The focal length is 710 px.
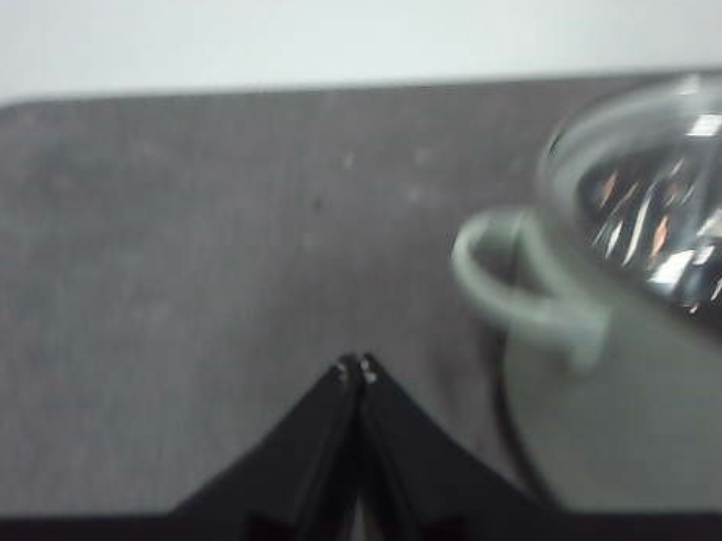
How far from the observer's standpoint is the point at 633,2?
0.755m

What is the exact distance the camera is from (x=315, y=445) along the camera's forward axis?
3.78 inches

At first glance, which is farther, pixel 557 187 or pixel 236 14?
pixel 236 14

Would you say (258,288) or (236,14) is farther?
(236,14)

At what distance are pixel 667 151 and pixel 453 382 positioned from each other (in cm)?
15.9

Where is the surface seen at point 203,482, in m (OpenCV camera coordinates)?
(-0.072, 0.096, 0.332)

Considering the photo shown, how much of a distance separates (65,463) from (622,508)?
0.247 meters

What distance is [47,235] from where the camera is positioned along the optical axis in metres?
0.515

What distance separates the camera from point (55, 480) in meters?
0.334

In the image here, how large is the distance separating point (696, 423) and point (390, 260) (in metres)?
0.281

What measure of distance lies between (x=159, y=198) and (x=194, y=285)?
12.7cm

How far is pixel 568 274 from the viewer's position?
0.822 ft

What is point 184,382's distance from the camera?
0.386 metres

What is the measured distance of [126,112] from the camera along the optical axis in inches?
28.17

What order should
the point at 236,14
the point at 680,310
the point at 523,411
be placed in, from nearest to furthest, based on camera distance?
the point at 680,310
the point at 523,411
the point at 236,14

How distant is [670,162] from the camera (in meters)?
0.351

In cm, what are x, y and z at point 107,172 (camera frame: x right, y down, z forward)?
(-21.3, -8.3, 59.8)

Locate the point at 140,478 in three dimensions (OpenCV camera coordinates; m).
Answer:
(-0.101, 0.096, 0.334)

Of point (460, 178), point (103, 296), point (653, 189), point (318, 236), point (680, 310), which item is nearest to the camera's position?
point (680, 310)

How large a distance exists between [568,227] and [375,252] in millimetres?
244

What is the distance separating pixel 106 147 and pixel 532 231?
0.482 metres

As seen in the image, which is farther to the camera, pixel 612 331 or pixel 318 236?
pixel 318 236

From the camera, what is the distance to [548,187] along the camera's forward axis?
0.274m
